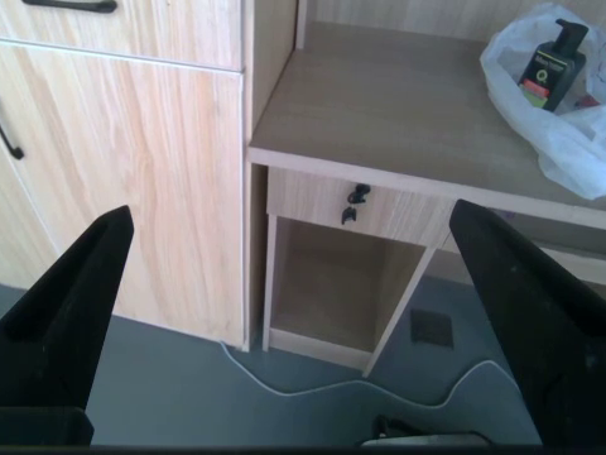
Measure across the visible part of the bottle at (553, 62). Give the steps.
Real size ≈ 6.8 cm
Edge pixels: (535, 50), (575, 76)
Apparent size = √((575 - 535)² + (76 - 50)²) = 48 px
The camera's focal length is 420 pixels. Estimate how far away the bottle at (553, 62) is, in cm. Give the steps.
Distance from the camera = focal length · real size / apparent size = 420 · 6.8 / 48 = 59.5 cm
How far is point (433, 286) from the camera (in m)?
1.220
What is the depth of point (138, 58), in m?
0.541
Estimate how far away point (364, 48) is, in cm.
79.1
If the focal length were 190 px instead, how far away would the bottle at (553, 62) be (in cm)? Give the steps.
Distance from the camera = focal length · real size / apparent size = 190 · 6.8 / 48 = 26.9 cm
